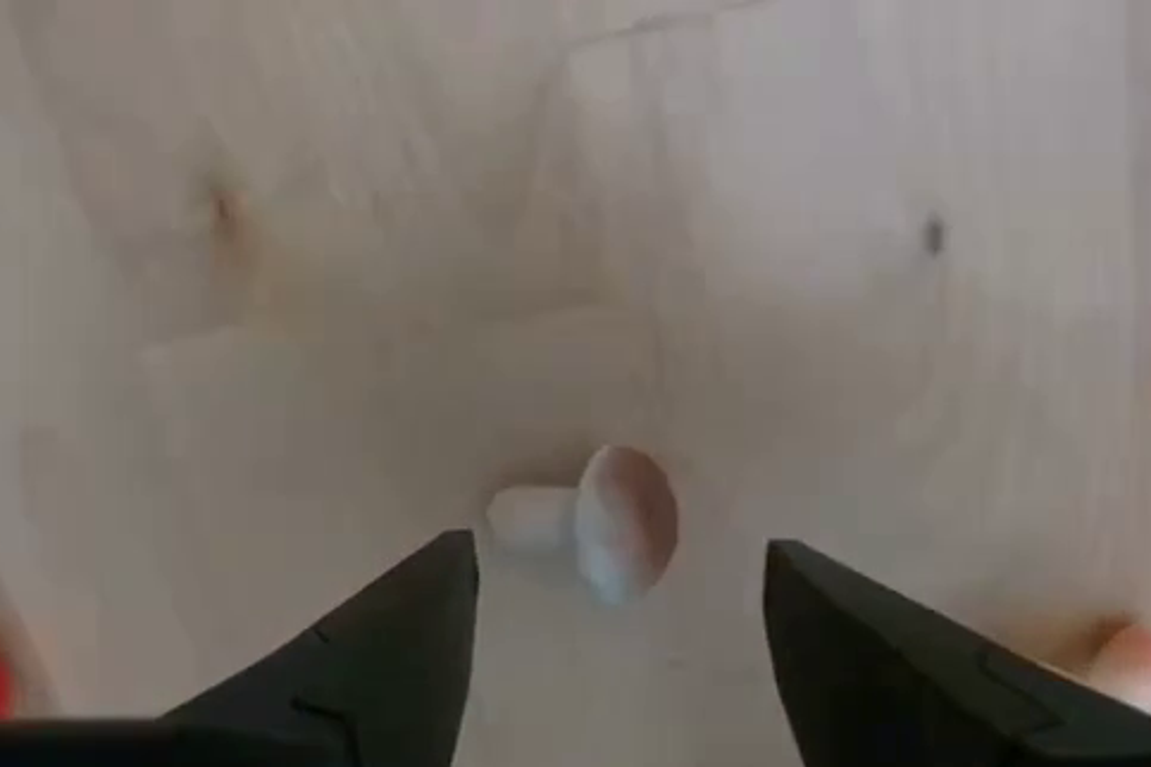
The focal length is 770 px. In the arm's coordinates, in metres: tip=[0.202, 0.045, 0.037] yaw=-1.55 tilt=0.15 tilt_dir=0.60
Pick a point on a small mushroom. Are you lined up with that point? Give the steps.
Small mushroom: at (613, 515)
Going straight down, the gripper lands at: (628, 508)
Offset right in the picture ≈ -0.003 m
Offset up in the picture ≈ -0.001 m
Picture right, in the arm's axes = (cos(yaw), sin(yaw)) = (cos(-1.55), sin(-1.55)) = (0.021, -1.000)
Picture up, in the arm's axes = (-sin(yaw), cos(yaw)) = (1.000, 0.021)
Move = offset right × picture right + offset up × picture up = -0.003 × (0.021, -1.000) + (-0.001) × (1.000, 0.021) = (-0.001, 0.003) m
New position = tip + move = (0.202, 0.045) + (-0.001, 0.003) = (0.201, 0.048) m
Length of the move = √((-0.001)² + 0.003²) = 0.003 m
Lined up (within 0.02 m)? 0.003 < 0.02, so yes
